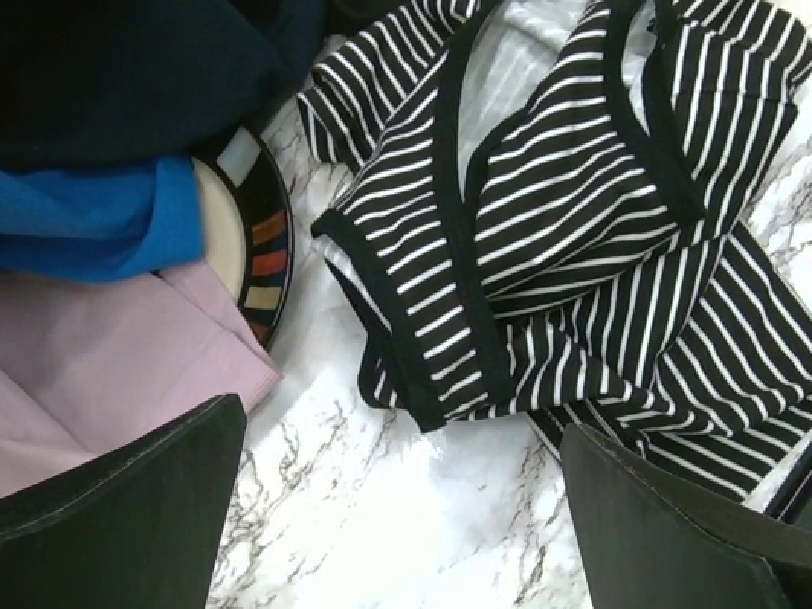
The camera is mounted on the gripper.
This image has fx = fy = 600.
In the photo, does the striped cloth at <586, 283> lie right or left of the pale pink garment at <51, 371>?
right
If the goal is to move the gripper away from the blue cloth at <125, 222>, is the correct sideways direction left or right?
right
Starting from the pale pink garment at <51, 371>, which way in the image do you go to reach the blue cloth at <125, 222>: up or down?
up
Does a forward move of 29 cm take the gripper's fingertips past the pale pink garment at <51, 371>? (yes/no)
Yes.
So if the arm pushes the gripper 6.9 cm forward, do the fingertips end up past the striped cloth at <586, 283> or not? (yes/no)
No.
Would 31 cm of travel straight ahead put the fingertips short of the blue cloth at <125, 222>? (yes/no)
No.
